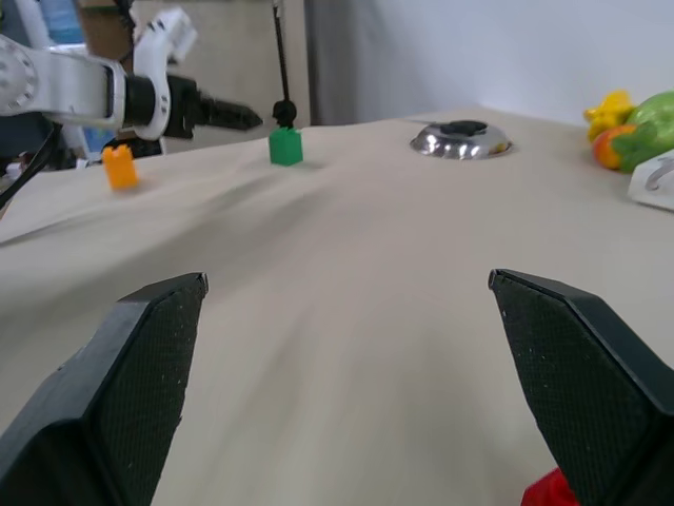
In this image, the depth of the point at x=139, y=84 is roughly 36 cm.
Taking depth into account, the orange-yellow cube at x=120, y=167 and the point at x=444, y=127 are 43 cm apart.
The estimated depth of the orange-yellow cube at x=120, y=167 from the camera is 49 cm.
Of the two, the point at x=603, y=480 and the point at x=101, y=117, the farther is the point at x=101, y=117.
